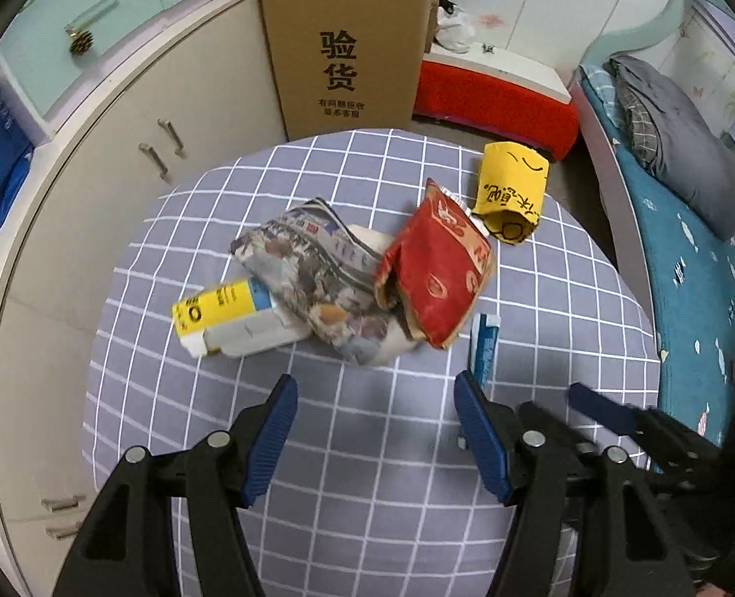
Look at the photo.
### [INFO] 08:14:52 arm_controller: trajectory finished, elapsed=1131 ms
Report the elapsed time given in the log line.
1131 ms

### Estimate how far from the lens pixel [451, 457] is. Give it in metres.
0.196 meters

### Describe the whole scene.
A robot gripper with blue-padded fingers reaches over a surface covered in a grey cloth with a white grid pattern. Crumpled printed paper items, a small carton and a narrow blue-and-white item lie on the cloth. Around it are pale cabinets, a box with Chinese writing and a bed with a teal cover.

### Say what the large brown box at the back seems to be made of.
It seems to be made of cardboard.

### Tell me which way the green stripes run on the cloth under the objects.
No green stripes; it has a white grid on grey.

